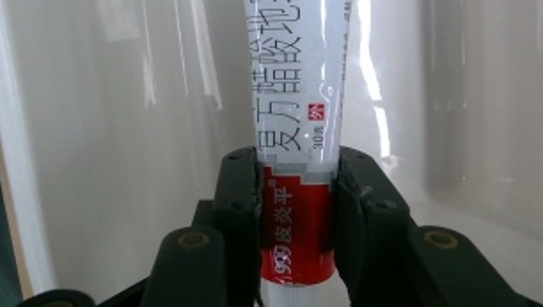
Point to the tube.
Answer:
(298, 80)

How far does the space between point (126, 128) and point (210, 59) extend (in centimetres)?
6.1

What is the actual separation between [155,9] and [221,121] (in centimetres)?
7.0

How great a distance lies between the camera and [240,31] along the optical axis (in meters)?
0.208

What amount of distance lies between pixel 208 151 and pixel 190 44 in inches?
2.32

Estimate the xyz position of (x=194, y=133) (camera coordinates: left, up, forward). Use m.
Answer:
(0.043, 0.011, 0.216)

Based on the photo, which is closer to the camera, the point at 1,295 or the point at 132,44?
the point at 132,44

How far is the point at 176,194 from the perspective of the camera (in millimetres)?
221

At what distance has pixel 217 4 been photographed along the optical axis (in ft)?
0.678

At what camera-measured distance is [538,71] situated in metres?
0.205

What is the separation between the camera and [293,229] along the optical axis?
0.315 ft

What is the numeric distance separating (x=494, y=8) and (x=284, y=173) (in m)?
0.176

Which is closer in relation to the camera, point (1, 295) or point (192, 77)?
point (192, 77)

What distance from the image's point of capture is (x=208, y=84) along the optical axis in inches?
8.35

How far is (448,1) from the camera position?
203 mm

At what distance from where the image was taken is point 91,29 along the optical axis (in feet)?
0.670

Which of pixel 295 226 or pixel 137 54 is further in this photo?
pixel 137 54

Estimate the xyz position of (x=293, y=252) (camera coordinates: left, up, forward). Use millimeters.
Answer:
(-6, -26, 99)
